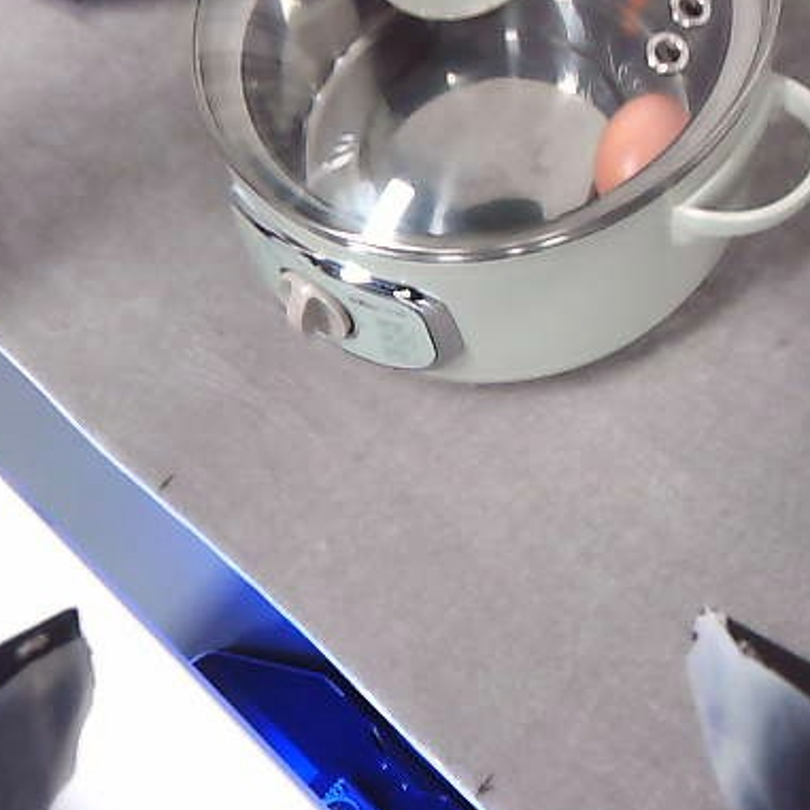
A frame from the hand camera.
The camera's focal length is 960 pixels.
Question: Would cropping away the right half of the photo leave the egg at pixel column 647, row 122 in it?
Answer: no

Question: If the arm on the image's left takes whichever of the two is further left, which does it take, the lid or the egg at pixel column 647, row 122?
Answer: the lid

